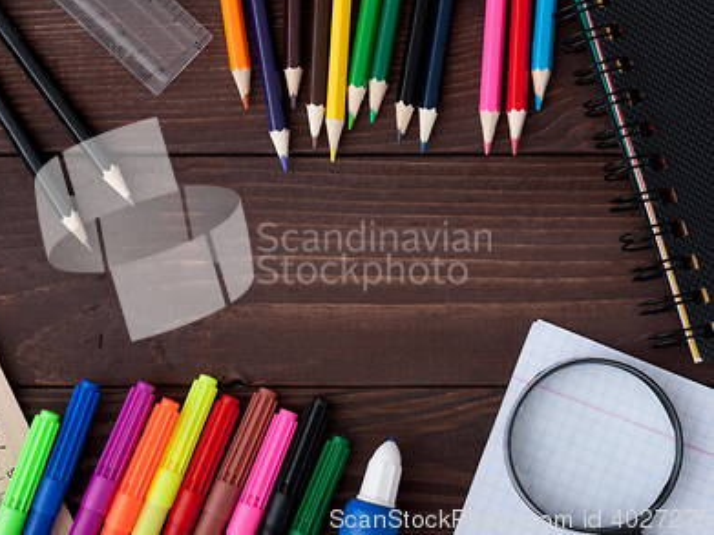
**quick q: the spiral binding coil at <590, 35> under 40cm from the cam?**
yes

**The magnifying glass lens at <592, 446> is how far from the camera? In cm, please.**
roughly 30.3cm

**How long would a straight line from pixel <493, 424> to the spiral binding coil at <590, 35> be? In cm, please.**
roughly 14.3cm

